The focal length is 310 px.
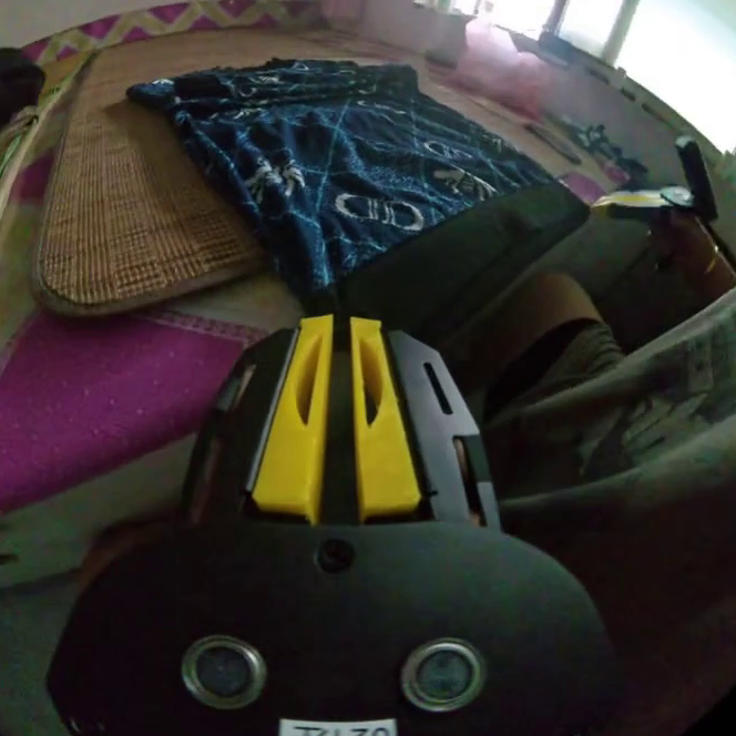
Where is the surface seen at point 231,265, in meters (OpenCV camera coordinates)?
(-0.131, -0.095, 0.268)

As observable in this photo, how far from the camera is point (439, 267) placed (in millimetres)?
334

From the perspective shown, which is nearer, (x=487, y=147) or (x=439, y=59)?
(x=487, y=147)

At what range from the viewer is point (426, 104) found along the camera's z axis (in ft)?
1.877

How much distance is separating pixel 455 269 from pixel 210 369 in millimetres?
278

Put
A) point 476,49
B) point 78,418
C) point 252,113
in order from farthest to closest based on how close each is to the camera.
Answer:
point 476,49 > point 252,113 > point 78,418

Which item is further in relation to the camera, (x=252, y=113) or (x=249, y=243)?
(x=252, y=113)

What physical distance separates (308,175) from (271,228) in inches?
5.87

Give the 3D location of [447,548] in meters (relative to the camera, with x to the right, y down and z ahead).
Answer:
(0.015, 0.034, 0.054)

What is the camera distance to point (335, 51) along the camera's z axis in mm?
867

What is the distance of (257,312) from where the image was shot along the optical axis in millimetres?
266

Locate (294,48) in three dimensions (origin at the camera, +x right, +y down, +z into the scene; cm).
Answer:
(-28.9, -130.5, 82.1)

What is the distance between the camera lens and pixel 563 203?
19.82 inches

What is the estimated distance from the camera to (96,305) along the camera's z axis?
0.682 feet

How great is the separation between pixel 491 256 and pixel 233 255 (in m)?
0.312

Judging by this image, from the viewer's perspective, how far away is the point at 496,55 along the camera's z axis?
0.809 meters

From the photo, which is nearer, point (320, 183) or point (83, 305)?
point (83, 305)

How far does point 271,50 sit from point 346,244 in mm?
1219

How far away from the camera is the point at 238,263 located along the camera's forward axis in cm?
27.1

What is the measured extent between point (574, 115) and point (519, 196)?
1.267 m

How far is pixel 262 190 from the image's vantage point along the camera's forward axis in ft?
0.981

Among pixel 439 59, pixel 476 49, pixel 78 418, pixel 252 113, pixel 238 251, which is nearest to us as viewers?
pixel 78 418

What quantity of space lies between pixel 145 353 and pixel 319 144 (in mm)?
386
